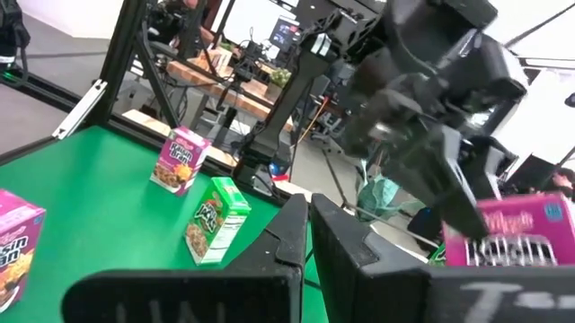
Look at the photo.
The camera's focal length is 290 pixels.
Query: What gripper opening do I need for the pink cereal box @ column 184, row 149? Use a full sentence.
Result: A gripper closing on the pink cereal box @ column 184, row 149 needs an opening of about 7.9 centimetres.
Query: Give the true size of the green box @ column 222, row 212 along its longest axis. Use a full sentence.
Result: The actual length of the green box @ column 222, row 212 is close to 13.6 centimetres.
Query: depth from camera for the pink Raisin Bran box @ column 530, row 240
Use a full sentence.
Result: The camera sees the pink Raisin Bran box @ column 530, row 240 at a depth of 17.2 centimetres.
